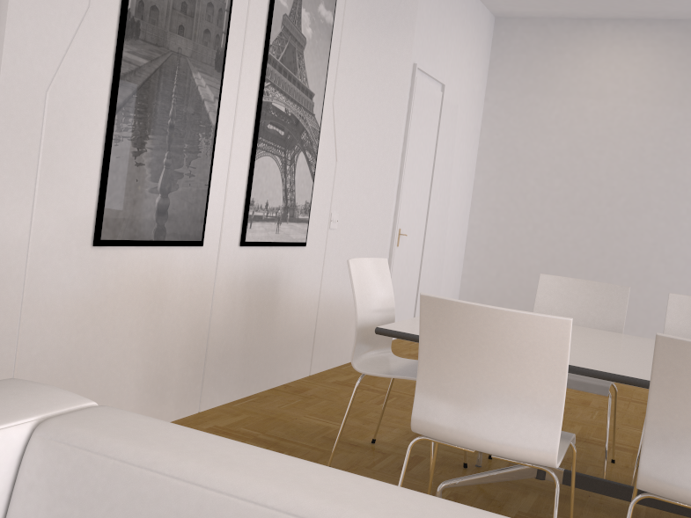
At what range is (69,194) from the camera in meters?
3.01

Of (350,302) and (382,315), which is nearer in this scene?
(382,315)

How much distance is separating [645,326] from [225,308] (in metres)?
5.57

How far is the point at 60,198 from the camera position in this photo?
9.75ft

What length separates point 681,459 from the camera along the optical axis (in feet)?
7.44

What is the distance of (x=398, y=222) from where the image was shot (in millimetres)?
6836

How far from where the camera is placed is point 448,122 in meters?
7.81

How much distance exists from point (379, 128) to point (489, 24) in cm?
362

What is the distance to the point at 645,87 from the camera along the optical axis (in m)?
8.22

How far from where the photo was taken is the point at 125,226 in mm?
3319

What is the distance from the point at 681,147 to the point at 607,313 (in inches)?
183

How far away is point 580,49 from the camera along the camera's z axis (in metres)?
8.47

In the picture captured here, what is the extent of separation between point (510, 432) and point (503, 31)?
7.20 m

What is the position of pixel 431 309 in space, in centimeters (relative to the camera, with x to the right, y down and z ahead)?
(27, 16, 250)

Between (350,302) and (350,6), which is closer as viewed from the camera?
(350,6)

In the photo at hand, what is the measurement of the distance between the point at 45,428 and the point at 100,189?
90.1 inches

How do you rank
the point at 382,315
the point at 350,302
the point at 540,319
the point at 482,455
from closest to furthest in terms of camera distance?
1. the point at 540,319
2. the point at 382,315
3. the point at 482,455
4. the point at 350,302

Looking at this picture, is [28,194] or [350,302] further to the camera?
[350,302]

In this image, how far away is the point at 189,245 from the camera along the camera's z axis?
3783 millimetres

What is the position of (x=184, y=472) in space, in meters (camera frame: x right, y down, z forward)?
(-0.19, 0.25, 0.92)

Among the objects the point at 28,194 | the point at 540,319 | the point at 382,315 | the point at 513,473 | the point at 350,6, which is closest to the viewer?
the point at 540,319

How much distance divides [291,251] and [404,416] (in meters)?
1.19

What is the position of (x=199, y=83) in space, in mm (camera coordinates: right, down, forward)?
(-691, -833, 3640)
